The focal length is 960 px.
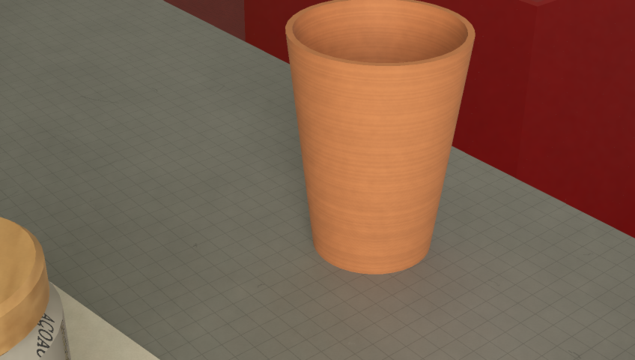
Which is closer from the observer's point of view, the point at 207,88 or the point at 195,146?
the point at 195,146

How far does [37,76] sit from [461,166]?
289mm

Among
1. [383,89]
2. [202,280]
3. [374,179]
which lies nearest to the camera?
[383,89]

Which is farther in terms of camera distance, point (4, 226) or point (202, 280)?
point (202, 280)

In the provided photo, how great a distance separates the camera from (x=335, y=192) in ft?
1.372

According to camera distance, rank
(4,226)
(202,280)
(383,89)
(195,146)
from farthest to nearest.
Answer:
(195,146), (202,280), (383,89), (4,226)

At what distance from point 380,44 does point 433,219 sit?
85 millimetres

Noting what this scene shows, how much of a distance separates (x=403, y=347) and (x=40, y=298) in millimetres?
179

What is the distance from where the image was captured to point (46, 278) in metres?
0.266

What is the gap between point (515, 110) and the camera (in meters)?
1.455

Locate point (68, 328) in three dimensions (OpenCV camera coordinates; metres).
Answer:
(-0.105, 0.062, 0.403)

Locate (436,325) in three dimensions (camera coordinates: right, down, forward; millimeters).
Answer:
(50, 62, 407)

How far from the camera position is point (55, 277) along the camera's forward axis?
0.435 meters

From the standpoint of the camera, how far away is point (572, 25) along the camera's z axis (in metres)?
1.433

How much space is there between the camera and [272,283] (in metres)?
0.433

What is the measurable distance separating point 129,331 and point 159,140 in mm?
172

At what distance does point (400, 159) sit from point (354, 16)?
81 millimetres

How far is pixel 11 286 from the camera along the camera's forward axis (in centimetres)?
25.0

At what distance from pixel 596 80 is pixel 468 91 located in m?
0.210

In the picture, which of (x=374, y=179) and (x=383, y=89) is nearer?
(x=383, y=89)

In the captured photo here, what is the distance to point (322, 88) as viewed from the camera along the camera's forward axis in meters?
0.390

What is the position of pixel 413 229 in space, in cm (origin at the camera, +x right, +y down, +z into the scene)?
(4.3, 2.2, 43.0)

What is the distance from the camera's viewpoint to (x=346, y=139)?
39.8 cm
